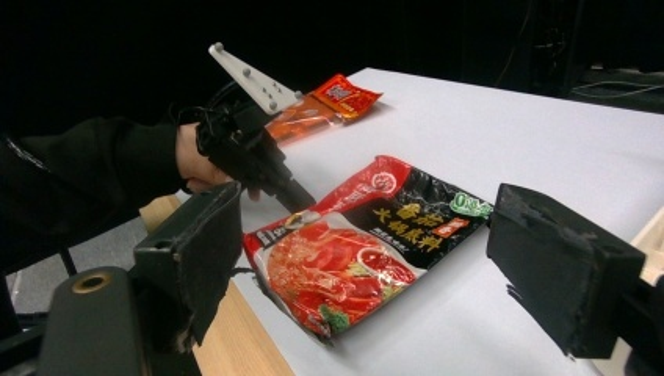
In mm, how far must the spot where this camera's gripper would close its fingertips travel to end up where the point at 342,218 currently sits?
216

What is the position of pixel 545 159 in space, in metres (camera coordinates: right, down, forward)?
(0.241, -0.032, 0.380)

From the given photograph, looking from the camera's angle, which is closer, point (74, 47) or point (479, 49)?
point (74, 47)

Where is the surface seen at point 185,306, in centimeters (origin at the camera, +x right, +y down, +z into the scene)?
(-2.9, 2.3, 6.7)

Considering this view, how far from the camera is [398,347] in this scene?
0.243m

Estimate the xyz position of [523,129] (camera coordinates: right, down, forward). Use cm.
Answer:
(25.1, -7.6, 44.1)

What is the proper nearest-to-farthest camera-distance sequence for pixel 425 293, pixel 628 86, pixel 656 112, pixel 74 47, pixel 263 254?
pixel 425 293 < pixel 263 254 < pixel 74 47 < pixel 656 112 < pixel 628 86

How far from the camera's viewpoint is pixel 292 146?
0.538m

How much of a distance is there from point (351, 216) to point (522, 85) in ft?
5.148

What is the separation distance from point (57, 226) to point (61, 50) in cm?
85.0

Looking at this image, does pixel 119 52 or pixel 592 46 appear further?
pixel 592 46

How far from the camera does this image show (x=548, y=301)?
76mm

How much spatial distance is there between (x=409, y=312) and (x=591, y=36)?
2.260 meters

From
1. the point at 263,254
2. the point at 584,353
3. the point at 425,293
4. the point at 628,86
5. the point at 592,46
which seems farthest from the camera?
the point at 592,46

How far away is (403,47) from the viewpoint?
1590 mm

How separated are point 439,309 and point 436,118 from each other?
0.333m

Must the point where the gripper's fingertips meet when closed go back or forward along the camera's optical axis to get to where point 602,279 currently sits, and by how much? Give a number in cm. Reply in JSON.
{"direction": "back", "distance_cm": 4.9}

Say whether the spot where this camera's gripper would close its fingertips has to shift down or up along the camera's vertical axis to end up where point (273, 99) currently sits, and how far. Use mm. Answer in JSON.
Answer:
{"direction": "up", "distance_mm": 86}

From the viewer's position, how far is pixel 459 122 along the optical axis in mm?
490

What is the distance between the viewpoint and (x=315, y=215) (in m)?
0.336

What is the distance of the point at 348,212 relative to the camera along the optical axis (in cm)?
33.6

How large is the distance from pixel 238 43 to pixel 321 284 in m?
1.163

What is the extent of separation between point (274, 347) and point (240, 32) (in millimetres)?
1193

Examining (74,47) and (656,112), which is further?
(656,112)

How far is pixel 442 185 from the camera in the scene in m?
0.339

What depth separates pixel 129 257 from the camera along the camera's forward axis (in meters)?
1.420

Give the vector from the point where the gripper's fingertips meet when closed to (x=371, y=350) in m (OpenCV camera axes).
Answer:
(0.021, 0.111, 0.133)
